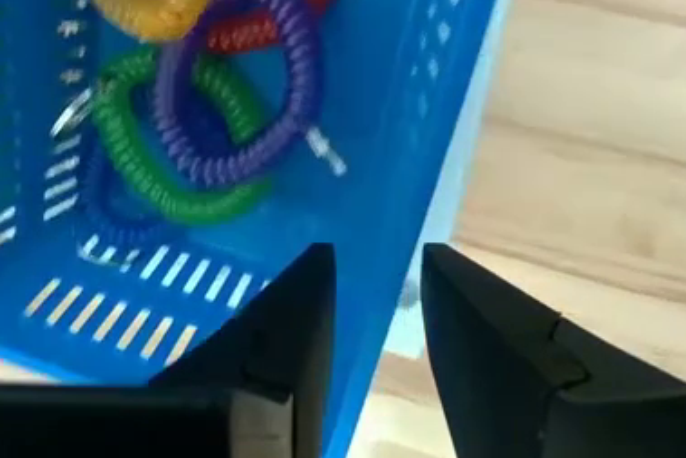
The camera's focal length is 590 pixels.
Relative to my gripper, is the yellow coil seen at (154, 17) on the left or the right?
left
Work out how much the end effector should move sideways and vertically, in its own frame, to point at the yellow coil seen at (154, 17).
left by 5.8 cm / up by 3.7 cm
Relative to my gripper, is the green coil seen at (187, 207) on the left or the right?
left
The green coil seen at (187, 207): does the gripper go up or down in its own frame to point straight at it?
down
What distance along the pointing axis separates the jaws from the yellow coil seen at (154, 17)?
7.3 cm
